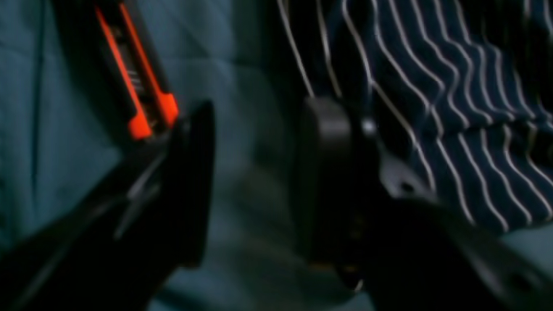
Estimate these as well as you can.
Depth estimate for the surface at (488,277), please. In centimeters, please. 6.1 cm
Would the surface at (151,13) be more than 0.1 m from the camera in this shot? yes
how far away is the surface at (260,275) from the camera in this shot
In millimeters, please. 244 mm
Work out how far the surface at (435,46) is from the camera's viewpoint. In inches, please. 13.8 in
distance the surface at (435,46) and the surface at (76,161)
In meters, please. 0.302 m
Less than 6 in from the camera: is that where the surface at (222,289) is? no
